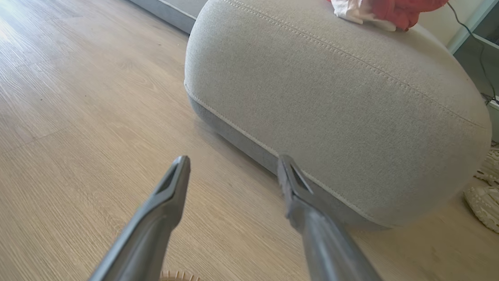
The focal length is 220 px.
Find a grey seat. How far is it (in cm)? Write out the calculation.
Position in the image: (338, 91)
Endpoints: (205, 3), (467, 182)
Apparent size = √((467 - 205)² + (182 - 3)²) = 317 px
Physical size ≈ 53.3 cm
Depth = focal length · physical size / apparent size = 220 · 53.3 / 317 = 37.0 cm
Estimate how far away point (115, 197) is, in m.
0.419
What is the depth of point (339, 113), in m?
0.350
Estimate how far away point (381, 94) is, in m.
0.316
